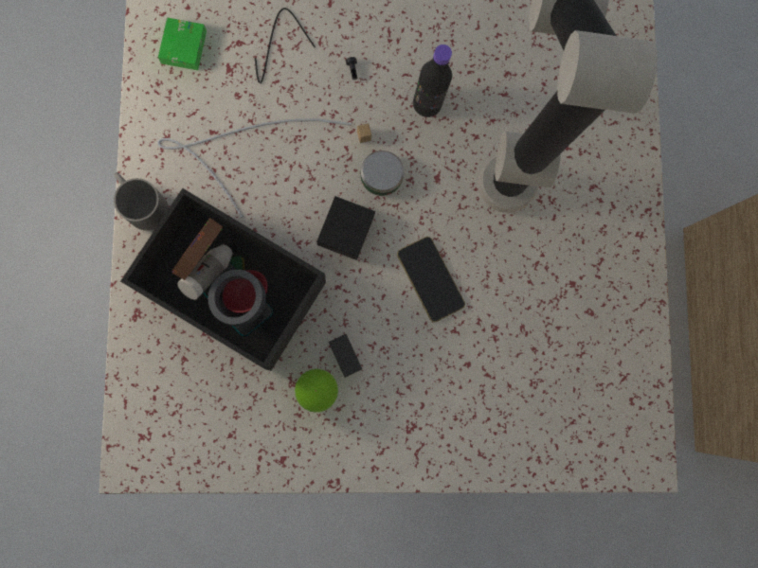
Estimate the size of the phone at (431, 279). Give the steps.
Actual size ~ 15.6 cm
Edge pixels: (412, 243), (449, 314)
Apparent size = sqrt((449 - 412)**2 + (314 - 243)**2) = 80 px
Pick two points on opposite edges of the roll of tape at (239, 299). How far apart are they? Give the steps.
Actual size ~ 10.4 cm
Edge pixels: (211, 285), (261, 310)
Apparent size = sqrt((261 - 211)**2 + (310 - 285)**2) = 56 px
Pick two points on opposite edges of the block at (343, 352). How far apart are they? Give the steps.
Actual size ~ 7.2 cm
Edge pixels: (337, 338), (353, 372)
Apparent size = sqrt((353 - 337)**2 + (372 - 338)**2) = 38 px
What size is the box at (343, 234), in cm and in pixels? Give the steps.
Actual size ~ 10.1 cm
Edge pixels: (336, 252), (355, 204)
Apparent size = sqrt((355 - 336)**2 + (252 - 204)**2) = 52 px
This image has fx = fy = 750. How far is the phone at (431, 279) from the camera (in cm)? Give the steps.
Distance = focal length * actual size / apparent size = 750 * 15.6 / 80 = 146.2 cm
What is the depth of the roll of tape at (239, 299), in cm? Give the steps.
Distance = focal length * actual size / apparent size = 750 * 10.4 / 56 = 139.3 cm
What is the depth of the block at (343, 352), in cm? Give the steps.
Distance = focal length * actual size / apparent size = 750 * 7.2 / 38 = 142.1 cm
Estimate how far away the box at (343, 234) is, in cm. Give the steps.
Distance = focal length * actual size / apparent size = 750 * 10.1 / 52 = 145.7 cm
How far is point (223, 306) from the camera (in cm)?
138.1
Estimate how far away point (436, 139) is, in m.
1.507
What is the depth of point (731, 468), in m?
2.129
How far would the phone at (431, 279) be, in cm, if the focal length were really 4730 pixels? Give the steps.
Distance = focal length * actual size / apparent size = 4730 * 15.6 / 80 = 922.4 cm
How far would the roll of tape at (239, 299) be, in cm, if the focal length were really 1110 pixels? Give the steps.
Distance = focal length * actual size / apparent size = 1110 * 10.4 / 56 = 206.1 cm
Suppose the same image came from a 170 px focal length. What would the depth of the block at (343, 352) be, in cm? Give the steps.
Distance = focal length * actual size / apparent size = 170 * 7.2 / 38 = 32.2 cm
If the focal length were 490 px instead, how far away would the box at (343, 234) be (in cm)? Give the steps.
Distance = focal length * actual size / apparent size = 490 * 10.1 / 52 = 95.2 cm
